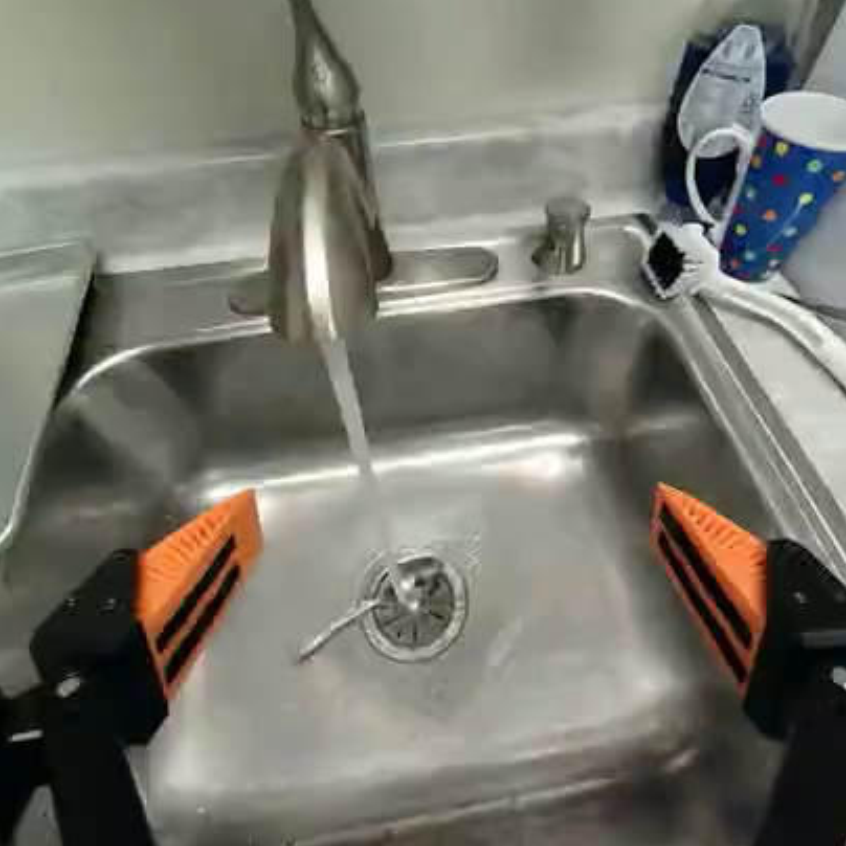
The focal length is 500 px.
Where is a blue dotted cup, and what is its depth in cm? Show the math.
Position in the image: (815, 139)
Endpoints: (719, 128), (820, 209)
Size in the image = √((820 - 719)² + (209 - 128)²) = 129 px
Real size ≈ 10.5 cm
Depth = focal length · real size / size in the image = 500 · 10.5 / 129 = 40.7 cm
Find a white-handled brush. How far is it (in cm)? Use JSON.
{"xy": [679, 258], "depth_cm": 43.6}
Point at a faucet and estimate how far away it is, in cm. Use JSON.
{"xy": [331, 260], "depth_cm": 22.6}
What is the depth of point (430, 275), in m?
0.48
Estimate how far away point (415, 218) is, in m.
0.53
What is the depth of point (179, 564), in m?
0.14
